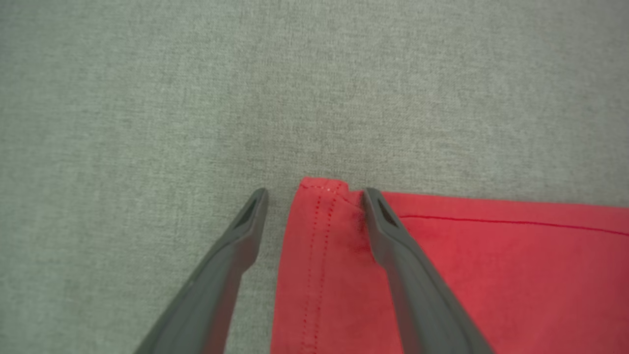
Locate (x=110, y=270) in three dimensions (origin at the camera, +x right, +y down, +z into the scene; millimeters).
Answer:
(-82, 41, 94)

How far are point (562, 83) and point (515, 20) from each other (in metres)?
0.037

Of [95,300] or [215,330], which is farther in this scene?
[95,300]

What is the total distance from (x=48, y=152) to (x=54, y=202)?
2.3 cm

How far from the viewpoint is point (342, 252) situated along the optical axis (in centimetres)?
9.4

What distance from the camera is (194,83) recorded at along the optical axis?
103mm

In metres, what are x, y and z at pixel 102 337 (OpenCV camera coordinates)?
(-0.084, 0.068, 0.092)

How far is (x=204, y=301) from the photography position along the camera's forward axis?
0.057m

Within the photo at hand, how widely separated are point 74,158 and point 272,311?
107 mm

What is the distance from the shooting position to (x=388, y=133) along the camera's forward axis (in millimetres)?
98

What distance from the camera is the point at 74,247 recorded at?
0.096 meters

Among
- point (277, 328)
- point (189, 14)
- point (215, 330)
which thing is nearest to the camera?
point (215, 330)

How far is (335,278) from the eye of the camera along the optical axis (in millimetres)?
93

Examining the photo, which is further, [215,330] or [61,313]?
[61,313]

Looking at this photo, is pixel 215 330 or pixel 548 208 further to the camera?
pixel 548 208

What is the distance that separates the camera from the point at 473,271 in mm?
94

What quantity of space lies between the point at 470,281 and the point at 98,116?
17.3 centimetres

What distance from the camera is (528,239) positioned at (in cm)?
9.4

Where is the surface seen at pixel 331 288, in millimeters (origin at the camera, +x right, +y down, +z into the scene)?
(8, 46, 93)

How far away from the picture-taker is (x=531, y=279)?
93mm

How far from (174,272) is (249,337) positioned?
0.039 metres

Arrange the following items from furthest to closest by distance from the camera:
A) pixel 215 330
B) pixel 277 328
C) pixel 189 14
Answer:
pixel 189 14, pixel 277 328, pixel 215 330

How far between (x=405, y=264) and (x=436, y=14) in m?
0.111
